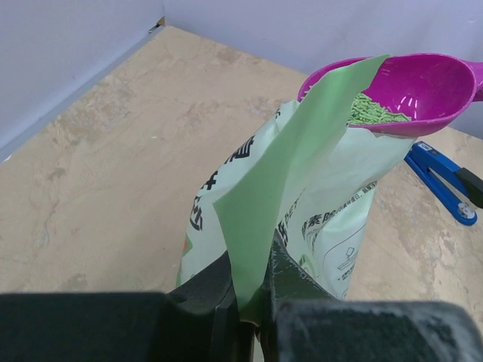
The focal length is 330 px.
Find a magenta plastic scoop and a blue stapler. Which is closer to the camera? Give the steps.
Magenta plastic scoop: pixel (426, 86), depth: about 24.7 cm
Blue stapler: pixel (464, 194), depth: about 48.7 cm
Compare the depths: 24.7 < 48.7
Answer: magenta plastic scoop
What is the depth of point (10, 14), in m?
0.41
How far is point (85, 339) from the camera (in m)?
0.03
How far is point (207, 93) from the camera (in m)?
0.58
